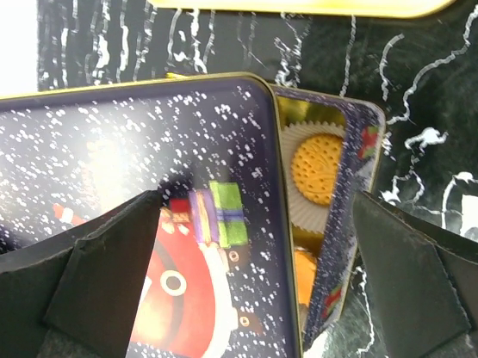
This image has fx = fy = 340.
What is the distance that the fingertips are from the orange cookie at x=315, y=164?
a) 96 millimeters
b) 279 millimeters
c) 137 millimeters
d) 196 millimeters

a

